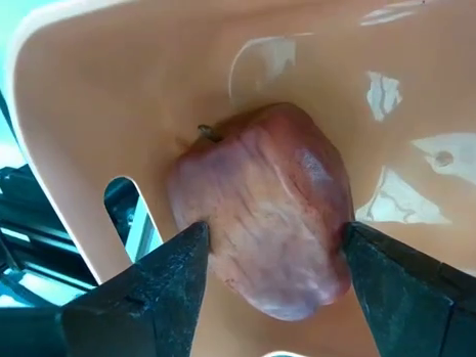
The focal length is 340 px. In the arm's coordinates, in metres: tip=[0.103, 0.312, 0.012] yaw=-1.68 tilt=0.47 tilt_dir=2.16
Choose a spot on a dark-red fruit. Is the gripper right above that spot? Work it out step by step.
Dark-red fruit: at (271, 206)
Spot straight below the gripper: (287, 242)
Error right in the image ≈ -0.006 m
Error up in the image ≈ 0.012 m
Image right, in the arm's axes = (cos(yaw), sin(yaw)) = (cos(-1.68), sin(-1.68)) = (-0.109, -0.994)
Image up, in the arm's axes = (-sin(yaw), cos(yaw)) = (0.994, -0.109)
Move = error right · image right + error up · image up = -0.006 · (-0.109, -0.994) + 0.012 · (0.994, -0.109) = (0.013, 0.005) m
Target = tip + move = (0.103, 0.312) + (0.013, 0.005) = (0.116, 0.317) m
Distance to move = √(0.013² + 0.005²) = 0.014 m
Lined up (within 0.02 m)? 0.014 < 0.02, so yes
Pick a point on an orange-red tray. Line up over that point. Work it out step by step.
Orange-red tray: at (440, 153)
Spot straight below the gripper: (287, 242)
Error right in the image ≈ 0.042 m
Error up in the image ≈ 0.017 m
Image right, in the arm's axes = (cos(yaw), sin(yaw)) = (cos(-1.68), sin(-1.68)) = (-0.109, -0.994)
Image up, in the arm's axes = (-sin(yaw), cos(yaw)) = (0.994, -0.109)
Move = error right · image right + error up · image up = 0.042 · (-0.109, -0.994) + 0.017 · (0.994, -0.109) = (0.012, -0.044) m
Target = tip + move = (0.103, 0.312) + (0.012, -0.044) = (0.115, 0.268) m
Distance to move = √(0.012² + (-0.044)²) = 0.046 m
Lined up before the move (within 0.02 m)? 0.046 ≥ 0.02, so no
